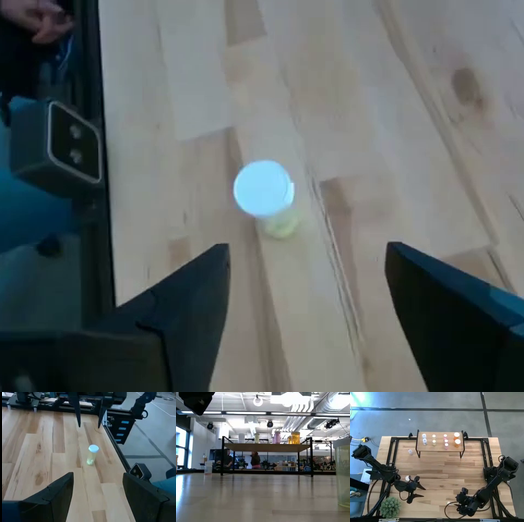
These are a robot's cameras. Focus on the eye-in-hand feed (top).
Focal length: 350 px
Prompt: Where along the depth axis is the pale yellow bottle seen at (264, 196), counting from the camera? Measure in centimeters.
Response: ~16.0 centimeters

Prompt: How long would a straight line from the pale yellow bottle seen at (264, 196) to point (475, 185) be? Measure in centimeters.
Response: ~13.2 centimeters

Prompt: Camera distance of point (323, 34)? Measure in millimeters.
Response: ~258 millimeters

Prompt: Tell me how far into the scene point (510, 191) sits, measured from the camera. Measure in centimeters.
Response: ~19.8 centimeters

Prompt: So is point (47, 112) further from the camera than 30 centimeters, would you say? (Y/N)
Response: N

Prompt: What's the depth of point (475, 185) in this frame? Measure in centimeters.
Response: ~20.2 centimeters

